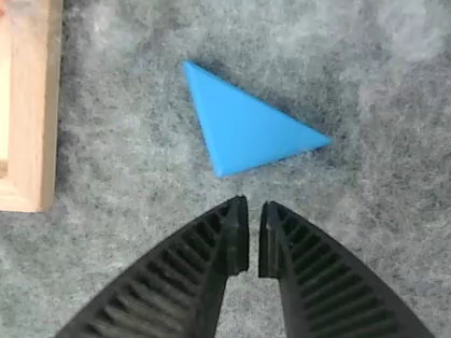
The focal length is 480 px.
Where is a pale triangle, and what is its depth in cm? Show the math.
Pixel: (248, 131)
Endpoints: (216, 175), (258, 99)
Apparent size = √((258 - 216)² + (175 - 99)²) = 87 px
Real size ≈ 2.4 cm
Distance = focal length × real size / apparent size = 480 × 2.4 / 87 = 13.2 cm
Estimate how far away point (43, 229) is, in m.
0.146
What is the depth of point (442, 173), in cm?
15.0
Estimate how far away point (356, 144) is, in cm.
14.7
